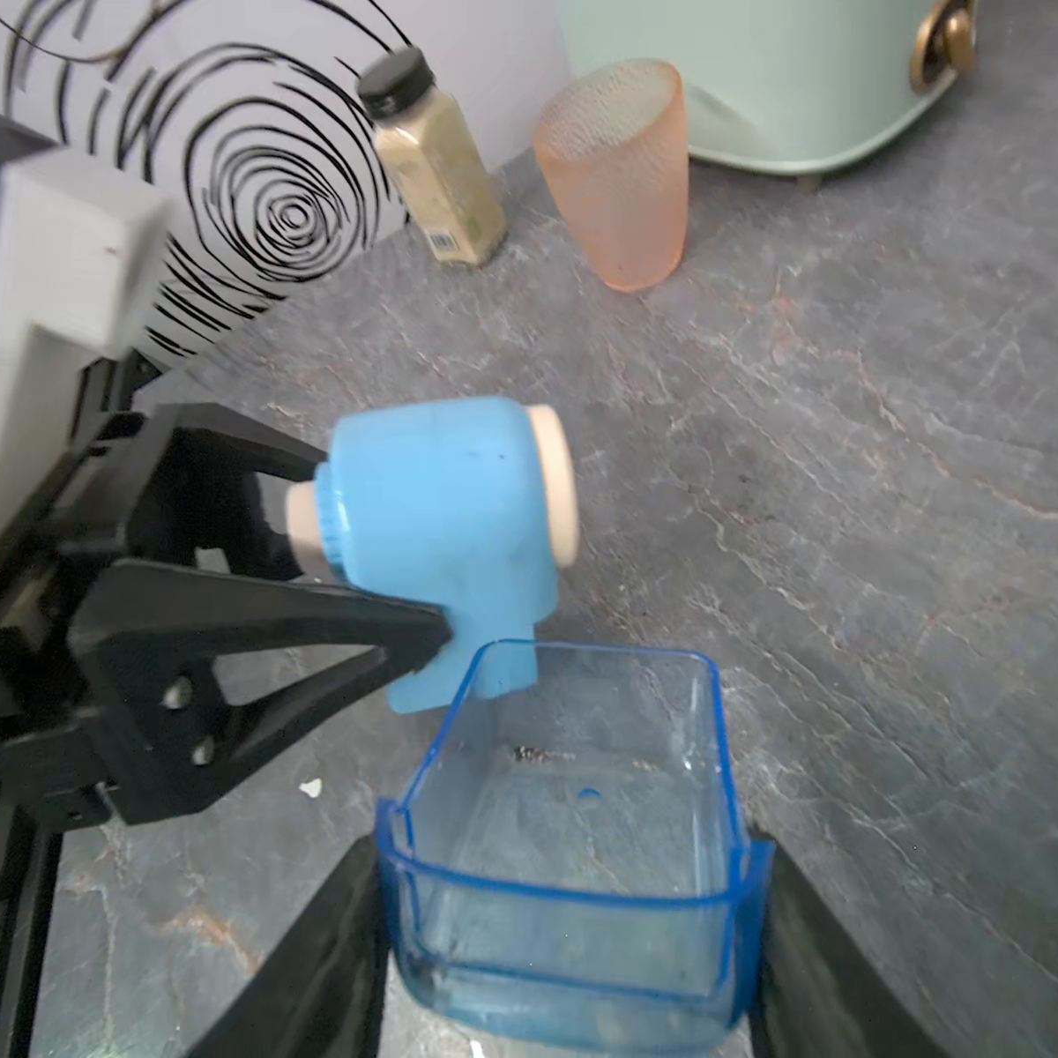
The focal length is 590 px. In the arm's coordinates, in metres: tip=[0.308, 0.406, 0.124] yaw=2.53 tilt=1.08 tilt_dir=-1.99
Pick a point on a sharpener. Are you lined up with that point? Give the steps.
Sharpener: at (450, 523)
Spot straight below the gripper: (568, 864)
Gap right in the image ≈ -0.036 m
Gap up in the image ≈ 0.075 m
Image right, in the arm's axes = (cos(yaw), sin(yaw)) = (cos(2.53), sin(2.53)) = (-0.819, 0.574)
Image up, in the arm's axes = (-sin(yaw), cos(yaw)) = (-0.574, -0.819)
Move = gap right × image right + gap up × image up = -0.036 × (-0.819, 0.574) + 0.075 × (-0.574, -0.819) = (-0.014, -0.082) m
Target = tip + move = (0.308, 0.406) + (-0.014, -0.082) = (0.294, 0.324) m
Length of the move = √((-0.014)² + (-0.082)²) = 0.083 m
Lined up (within 0.02 m)? 0.083 ≥ 0.02, so no
